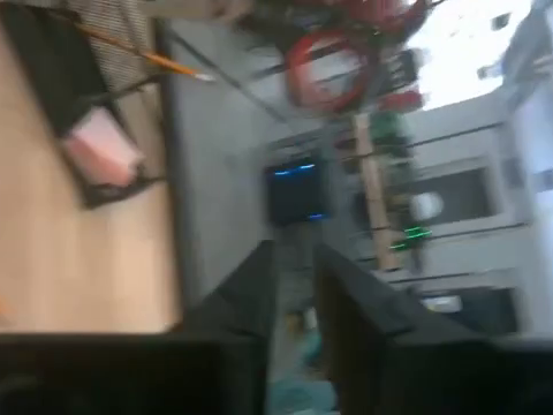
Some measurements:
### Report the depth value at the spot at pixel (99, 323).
about 36.3 centimetres

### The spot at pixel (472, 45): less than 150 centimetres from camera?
no

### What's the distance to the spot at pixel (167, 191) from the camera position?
about 50.2 centimetres

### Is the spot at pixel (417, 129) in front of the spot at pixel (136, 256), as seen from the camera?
no

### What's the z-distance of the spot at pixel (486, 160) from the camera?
about 341.9 centimetres

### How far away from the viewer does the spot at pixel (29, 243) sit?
about 31.1 centimetres

